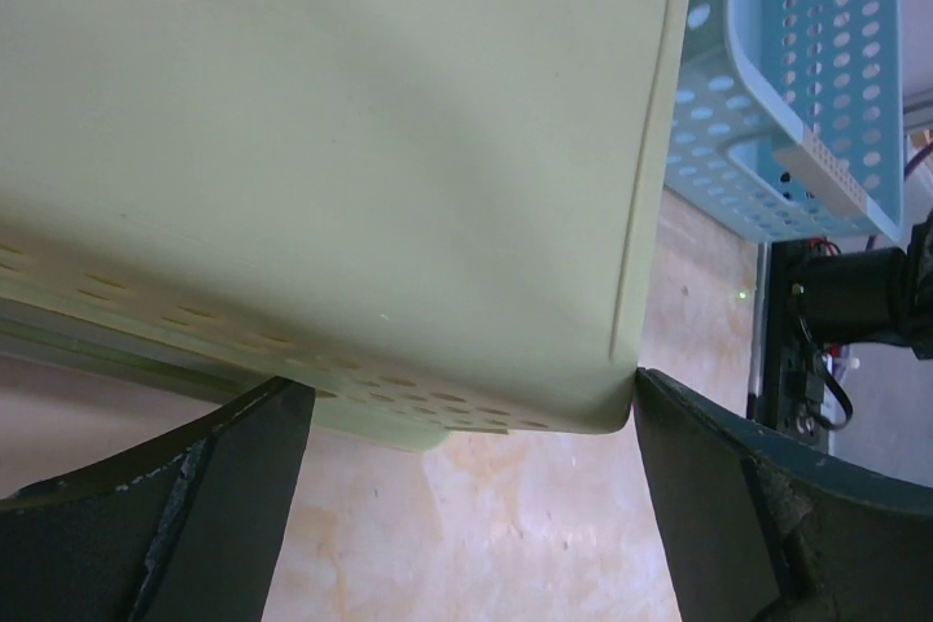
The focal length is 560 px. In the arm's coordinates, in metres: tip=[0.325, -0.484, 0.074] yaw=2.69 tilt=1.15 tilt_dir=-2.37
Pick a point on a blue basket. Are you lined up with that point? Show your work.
Blue basket: pixel (791, 61)
Where the gripper would land if lowered vertically: (470, 383)
Offset right in the image ≈ 0.292 m
Offset up in the image ≈ 0.225 m
Image right, in the arm's axes = (cos(yaw), sin(yaw)) = (cos(2.69), sin(2.69)) = (-0.900, 0.436)
Image up, in the arm's axes = (-sin(yaw), cos(yaw)) = (-0.436, -0.900)
Move = offset right * image right + offset up * image up = 0.292 * (-0.900, 0.436) + 0.225 * (-0.436, -0.900) = (-0.361, -0.075) m
Goal = tip + move = (0.325, -0.484) + (-0.361, -0.075) = (-0.036, -0.559) m
Length of the move = sqrt((-0.361)^2 + (-0.075)^2) = 0.369 m
Lined up (within 0.02 m)? 0.369 >= 0.02, so no
